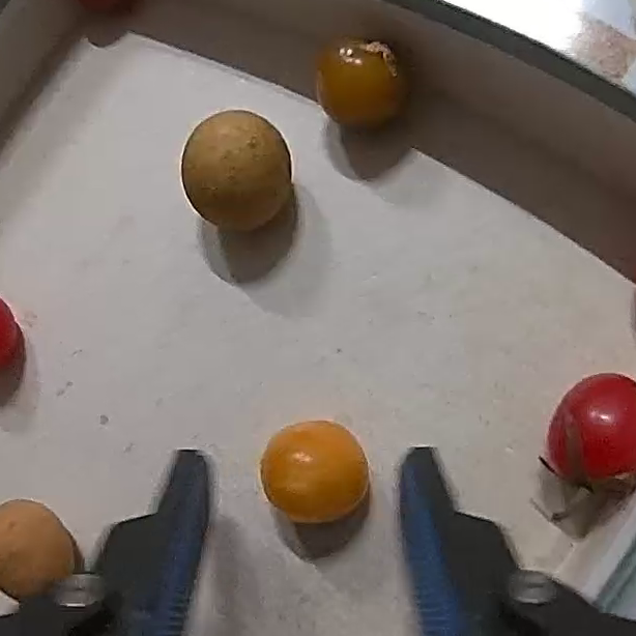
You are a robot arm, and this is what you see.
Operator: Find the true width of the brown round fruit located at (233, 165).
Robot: 2.5 cm
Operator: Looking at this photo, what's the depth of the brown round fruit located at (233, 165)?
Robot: 13.4 cm
